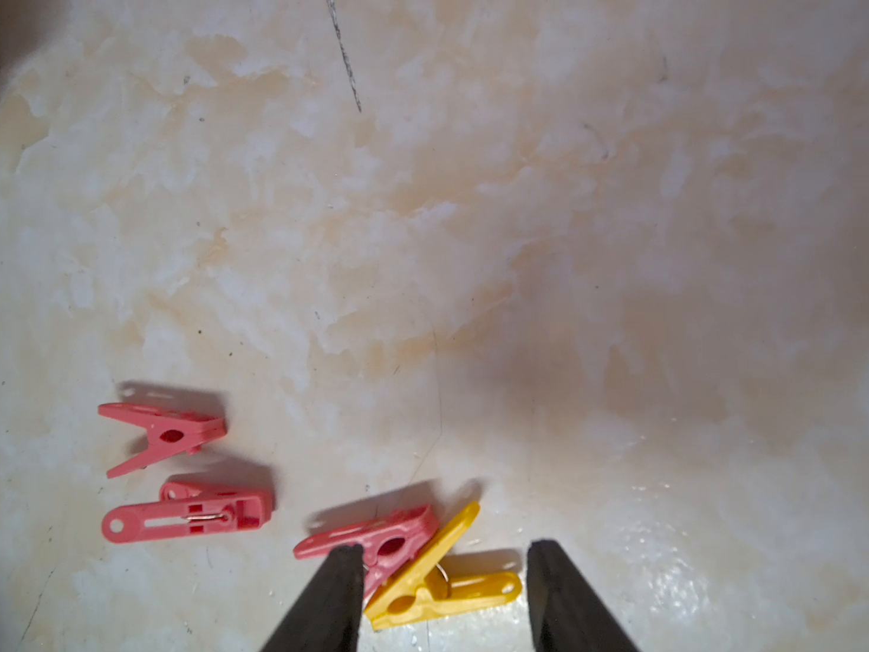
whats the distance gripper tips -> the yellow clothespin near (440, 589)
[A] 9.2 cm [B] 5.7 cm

B

